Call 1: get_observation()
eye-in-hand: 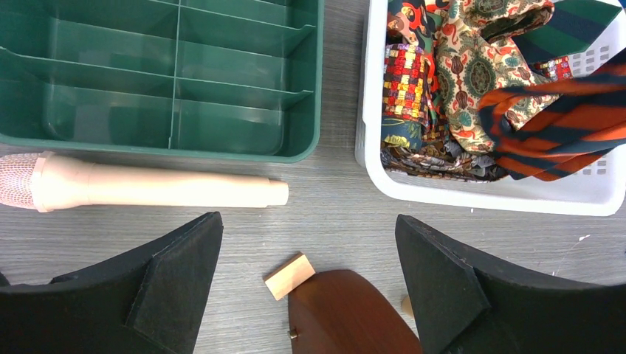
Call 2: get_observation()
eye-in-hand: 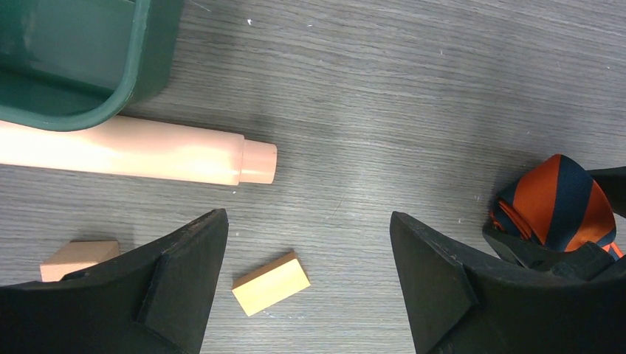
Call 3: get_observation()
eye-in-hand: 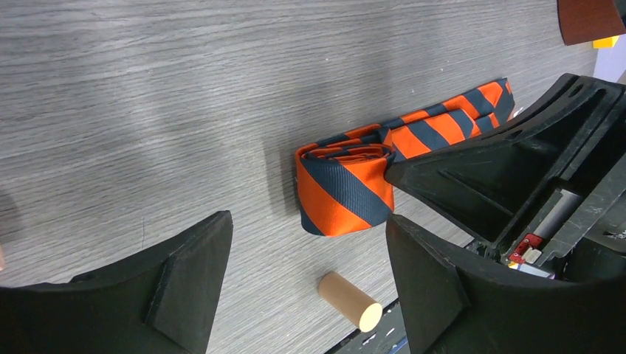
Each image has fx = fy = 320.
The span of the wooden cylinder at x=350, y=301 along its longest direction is 2.2 inches.
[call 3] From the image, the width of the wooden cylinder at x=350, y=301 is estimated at 0.9 inches.
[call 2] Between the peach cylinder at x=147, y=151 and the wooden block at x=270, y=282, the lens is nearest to the peach cylinder.
